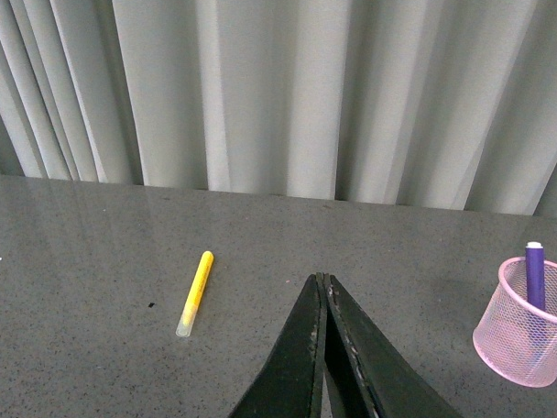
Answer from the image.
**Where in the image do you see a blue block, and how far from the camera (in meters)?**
not in frame

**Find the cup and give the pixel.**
x=530, y=333

